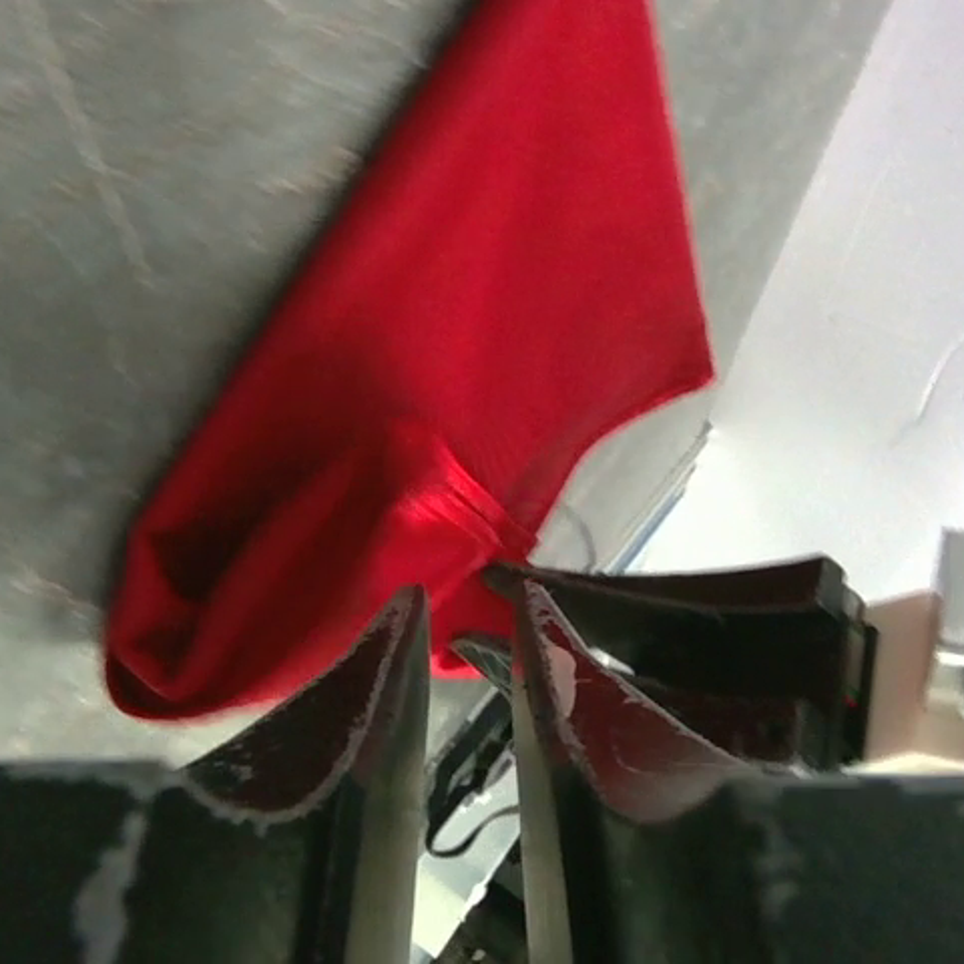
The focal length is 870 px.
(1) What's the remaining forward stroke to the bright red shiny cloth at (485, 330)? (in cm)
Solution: The approach depth from the fingertips to the bright red shiny cloth at (485, 330) is about 7.5 cm.
